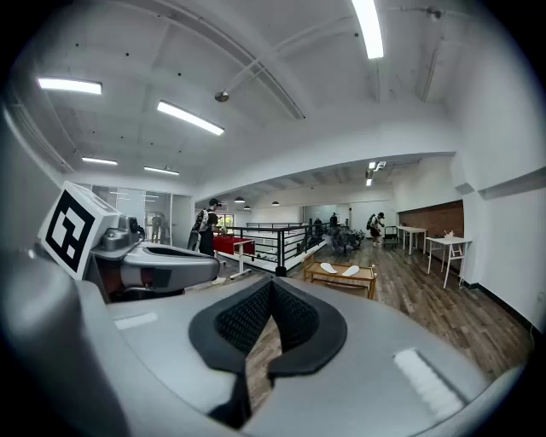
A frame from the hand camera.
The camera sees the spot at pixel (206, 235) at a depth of 2.3m.
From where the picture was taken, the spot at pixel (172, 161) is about 4.4m away.
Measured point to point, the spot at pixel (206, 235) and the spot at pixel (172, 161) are 4.4m apart.
